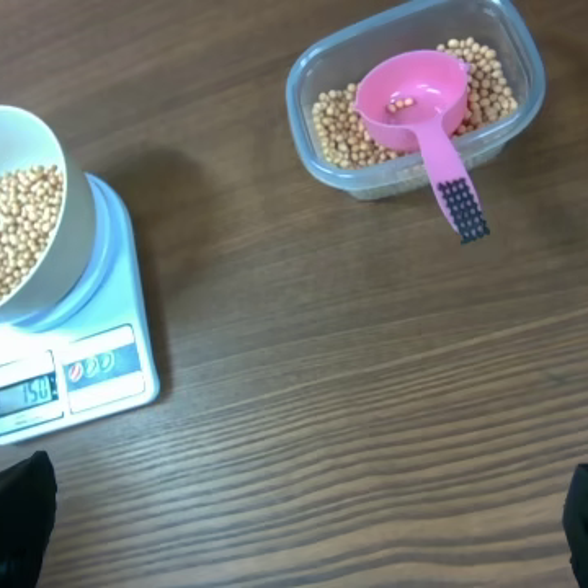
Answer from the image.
Prompt: how much distance between gripper fingers and the display seen at 25,394
(Unit: centimeters)
Response: 39.9

Prompt: Give the along-axis distance from the fingertip plane to the white scale seen at 64,361. (Unit: centimeters)
Response: 28.2

Prompt: Sideways and up-down adjustment to point the claw at the scoop seen at 420,79 in centimeters? Count right and up as positive.
Response: 7.5, 5.4

Prompt: How far do I shift left or right to line up with the white scale seen at 64,361 in centimeters? Positive means right.
Response: -19.6

Prompt: how much further forward from the jaw tips to the scoop seen at 420,79
(Unit: centimeters)
Response: 33.4

